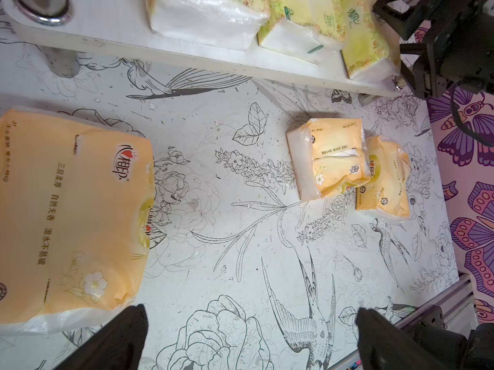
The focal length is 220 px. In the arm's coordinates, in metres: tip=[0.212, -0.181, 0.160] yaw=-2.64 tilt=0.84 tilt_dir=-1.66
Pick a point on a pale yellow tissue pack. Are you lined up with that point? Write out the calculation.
Pale yellow tissue pack: pixel (45, 244)
Where the gripper would land if lowered straight down: (172, 276)
Offset right in the image ≈ -0.090 m
Offset up in the image ≈ 0.030 m
Image right, in the arm's axes = (cos(yaw), sin(yaw)) = (cos(-2.64), sin(-2.64)) = (-0.877, -0.481)
Image up, in the arm's axes = (-sin(yaw), cos(yaw)) = (0.481, -0.877)
Move = offset right × image right + offset up × image up = -0.090 × (-0.877, -0.481) + 0.030 × (0.481, -0.877) = (0.093, 0.017) m
Goal = tip + move = (0.212, -0.181) + (0.093, 0.017) = (0.305, -0.164) m
Distance to move = √(0.093² + 0.017²) = 0.095 m
Lined up (within 0.02 m)? 0.095 ≥ 0.02, so no
